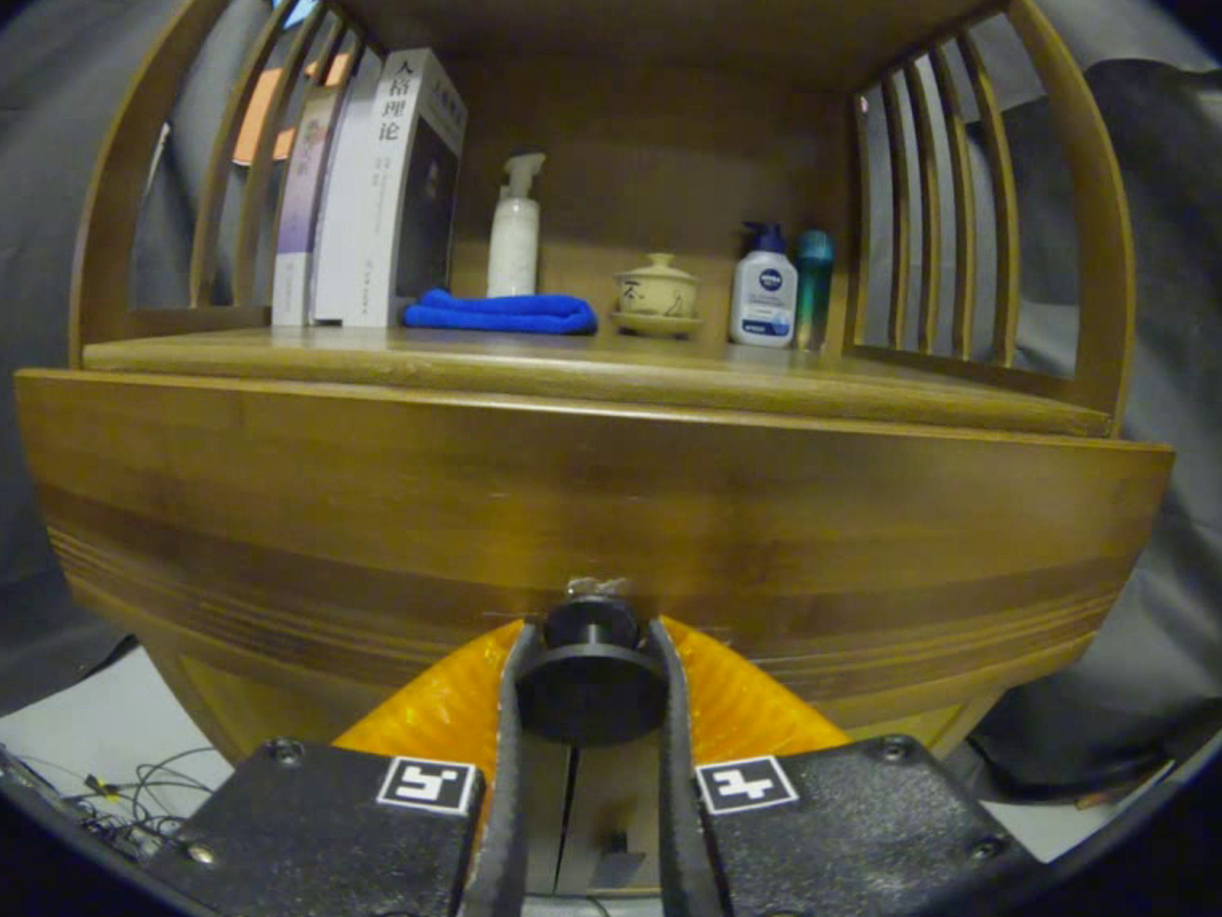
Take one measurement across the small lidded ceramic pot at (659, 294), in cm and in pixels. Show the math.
Real span ≈ 7.1 cm
Opposite edges: (617, 292), (697, 298)
Span in pixels = √((697 − 617)² + (298 − 292)²) = 80 px
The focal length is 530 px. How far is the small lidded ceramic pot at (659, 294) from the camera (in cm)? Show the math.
Distance = focal length × real span / span in pixels = 530 × 7.1 / 80 = 47.0 cm
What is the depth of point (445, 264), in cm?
48.7
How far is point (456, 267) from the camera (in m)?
0.507
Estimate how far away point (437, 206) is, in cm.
42.6
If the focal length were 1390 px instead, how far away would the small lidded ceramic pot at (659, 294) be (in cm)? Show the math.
Distance = focal length × real span / span in pixels = 1390 × 7.1 / 80 = 123.4 cm
